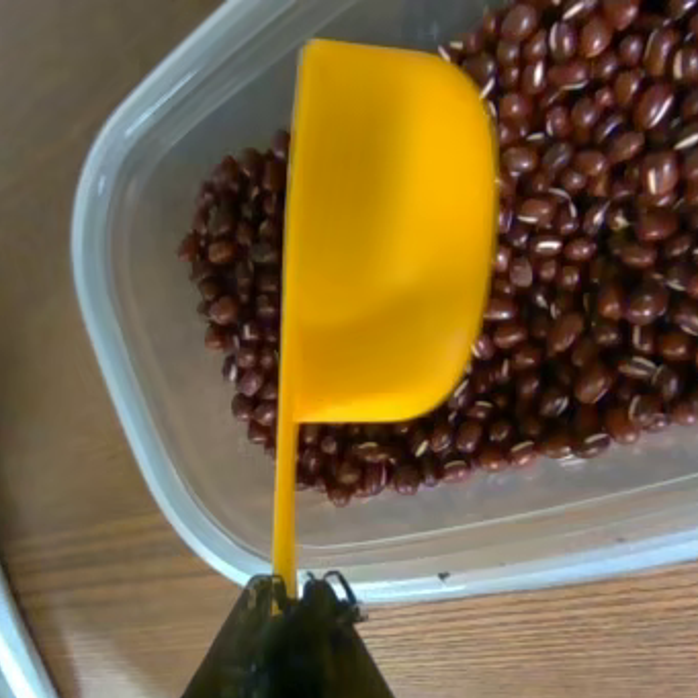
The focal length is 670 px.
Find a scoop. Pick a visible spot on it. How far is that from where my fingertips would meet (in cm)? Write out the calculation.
Where the fingertips would meet: at (295, 611), depth ≈ 9.5 cm
Scoop: at (391, 203), depth ≈ 9.8 cm
Forward = object depth - fingertip depth = 9.8 - 9.5 = 0.3 cm
Right of the fingertips ≈ 1.4 cm
Down from the fingertips ≈ -5.9 cm
Total distance = √(forward² + right² + down²) = √(0.3² + 1.4² + (-5.9)²) = 6.1 cm
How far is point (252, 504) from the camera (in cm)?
16.2
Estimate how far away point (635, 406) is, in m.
0.13
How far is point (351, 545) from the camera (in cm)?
14.8
